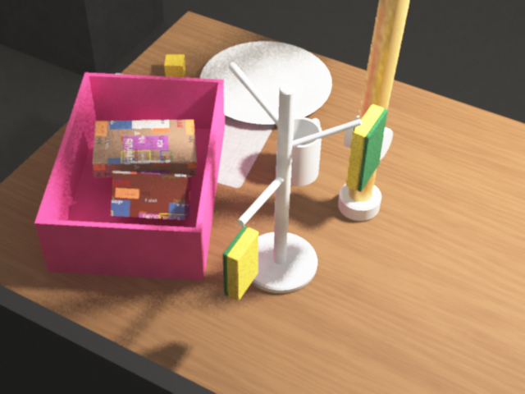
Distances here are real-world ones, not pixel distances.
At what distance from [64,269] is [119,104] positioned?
375 mm

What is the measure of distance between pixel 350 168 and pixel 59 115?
162.7cm

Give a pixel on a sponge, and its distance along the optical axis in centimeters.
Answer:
(240,263), 115.4 centimeters

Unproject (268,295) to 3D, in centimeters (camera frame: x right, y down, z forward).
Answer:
(1.0, 16.1, 137.3)

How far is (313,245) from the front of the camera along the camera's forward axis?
57.07 inches

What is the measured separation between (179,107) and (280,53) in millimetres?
305

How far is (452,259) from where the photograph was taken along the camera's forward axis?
1.431 metres

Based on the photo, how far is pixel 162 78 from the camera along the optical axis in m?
1.568

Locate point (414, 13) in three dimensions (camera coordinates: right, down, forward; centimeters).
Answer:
(55.8, -67.2, 309.1)

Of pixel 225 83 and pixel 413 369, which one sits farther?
pixel 225 83

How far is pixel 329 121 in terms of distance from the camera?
1.675 m

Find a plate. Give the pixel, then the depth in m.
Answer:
(267, 77), 1.760 m

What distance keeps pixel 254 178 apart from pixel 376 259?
0.282 meters

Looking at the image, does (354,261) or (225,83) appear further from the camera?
(225,83)

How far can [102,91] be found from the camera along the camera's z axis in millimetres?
1596

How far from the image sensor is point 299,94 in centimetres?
172.2

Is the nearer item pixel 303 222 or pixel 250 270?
pixel 250 270

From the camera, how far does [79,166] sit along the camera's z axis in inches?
60.66

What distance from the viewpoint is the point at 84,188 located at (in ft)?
5.022
